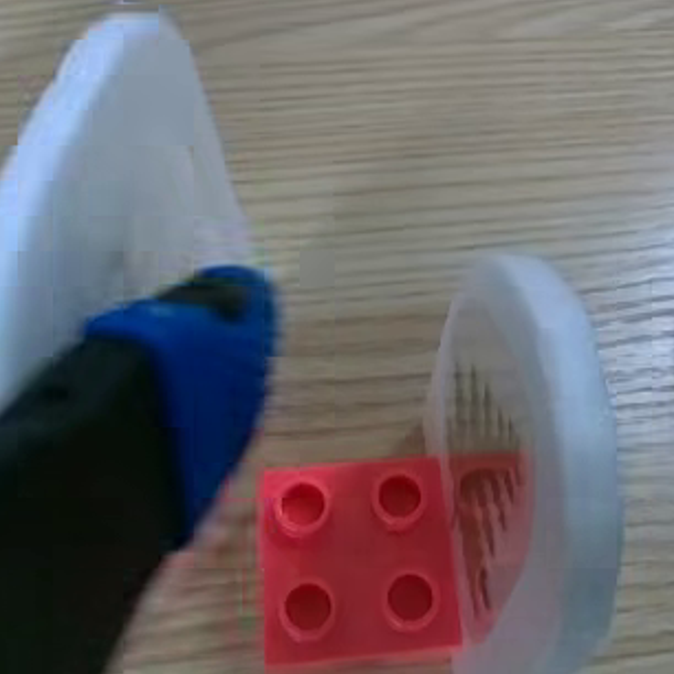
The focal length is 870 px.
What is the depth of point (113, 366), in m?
0.095
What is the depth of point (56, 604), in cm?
8.2
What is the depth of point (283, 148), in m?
0.202
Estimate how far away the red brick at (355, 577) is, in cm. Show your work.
Actual span ≈ 3.0 cm
Opposite edges: (346, 463), (363, 661)
Span in the image = sqrt((363 - 346)^2 + (661 - 463)^2) = 199 px
Depth = focal length * actual span / span in the image = 870 * 3.0 / 199 = 13.1 cm
